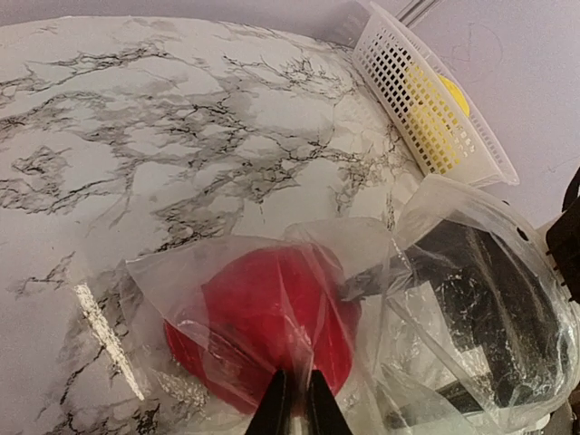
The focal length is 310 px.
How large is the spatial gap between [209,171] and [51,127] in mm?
108

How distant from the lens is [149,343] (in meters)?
0.12

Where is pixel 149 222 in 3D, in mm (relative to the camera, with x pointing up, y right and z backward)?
(1, -78, -152)

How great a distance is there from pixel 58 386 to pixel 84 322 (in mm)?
32

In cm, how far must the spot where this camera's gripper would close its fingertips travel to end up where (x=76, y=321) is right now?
10.0

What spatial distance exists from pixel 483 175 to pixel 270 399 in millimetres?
361

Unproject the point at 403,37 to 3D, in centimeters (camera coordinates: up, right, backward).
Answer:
(25.8, 15.0, -35.3)

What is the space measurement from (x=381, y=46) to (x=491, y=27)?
314 millimetres

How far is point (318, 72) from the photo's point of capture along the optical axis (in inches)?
14.48

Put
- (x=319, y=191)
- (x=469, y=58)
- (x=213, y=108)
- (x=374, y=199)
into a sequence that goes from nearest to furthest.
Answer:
(x=213, y=108), (x=319, y=191), (x=374, y=199), (x=469, y=58)

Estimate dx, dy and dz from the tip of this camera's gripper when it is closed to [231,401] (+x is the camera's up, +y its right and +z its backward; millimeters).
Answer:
(-30, -31, -31)

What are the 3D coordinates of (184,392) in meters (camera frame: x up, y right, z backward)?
(-0.079, -0.052, -0.122)

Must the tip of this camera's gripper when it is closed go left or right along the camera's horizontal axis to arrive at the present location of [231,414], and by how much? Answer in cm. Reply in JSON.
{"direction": "left", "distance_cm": 3.3}

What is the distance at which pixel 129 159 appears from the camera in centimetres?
16.0

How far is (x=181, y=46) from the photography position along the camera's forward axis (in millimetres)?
233

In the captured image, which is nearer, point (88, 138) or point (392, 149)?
point (88, 138)

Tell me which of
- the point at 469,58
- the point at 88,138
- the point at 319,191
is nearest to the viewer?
the point at 88,138

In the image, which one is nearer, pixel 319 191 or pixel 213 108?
pixel 213 108

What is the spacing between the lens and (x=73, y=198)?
0.13 meters

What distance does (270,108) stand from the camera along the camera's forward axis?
264mm

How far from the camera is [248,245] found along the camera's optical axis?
0.18 metres

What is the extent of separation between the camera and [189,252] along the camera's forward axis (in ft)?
0.51

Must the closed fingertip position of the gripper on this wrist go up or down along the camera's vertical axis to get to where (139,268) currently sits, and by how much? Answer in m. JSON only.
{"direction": "up", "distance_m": 0.031}

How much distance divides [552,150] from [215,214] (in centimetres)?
66.2

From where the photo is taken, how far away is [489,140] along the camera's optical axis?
49.4 centimetres

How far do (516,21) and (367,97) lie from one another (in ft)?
1.34

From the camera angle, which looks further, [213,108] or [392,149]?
[392,149]
